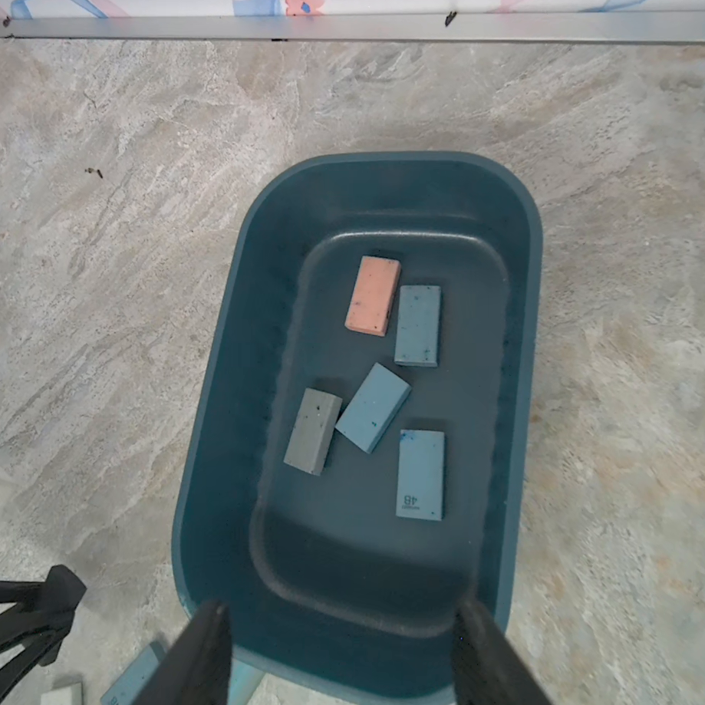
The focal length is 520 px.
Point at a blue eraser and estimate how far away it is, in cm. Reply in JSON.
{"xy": [370, 411], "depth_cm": 30.0}
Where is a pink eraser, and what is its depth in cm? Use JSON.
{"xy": [375, 284], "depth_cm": 32.0}
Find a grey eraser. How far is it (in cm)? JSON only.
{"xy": [309, 443], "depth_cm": 30.5}
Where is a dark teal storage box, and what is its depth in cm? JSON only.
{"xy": [340, 581], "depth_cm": 28.9}
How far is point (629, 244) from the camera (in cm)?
29.5
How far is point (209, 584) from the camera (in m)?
0.267
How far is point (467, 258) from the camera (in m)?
0.316
